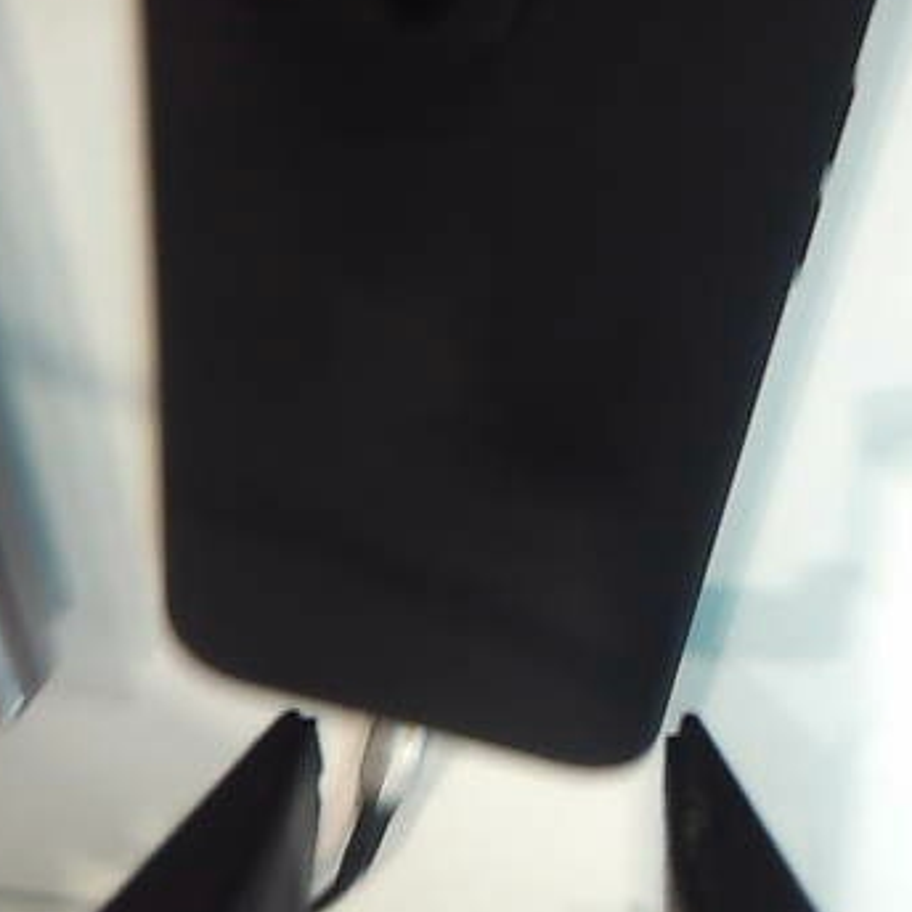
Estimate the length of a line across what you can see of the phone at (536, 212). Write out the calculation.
Physical size ≈ 8.2 cm
Endpoints: (155, 212), (815, 212)
Size in the image = 815 − 155 = 660 px
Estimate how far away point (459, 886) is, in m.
0.236
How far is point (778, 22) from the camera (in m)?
0.128
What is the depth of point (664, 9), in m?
0.128
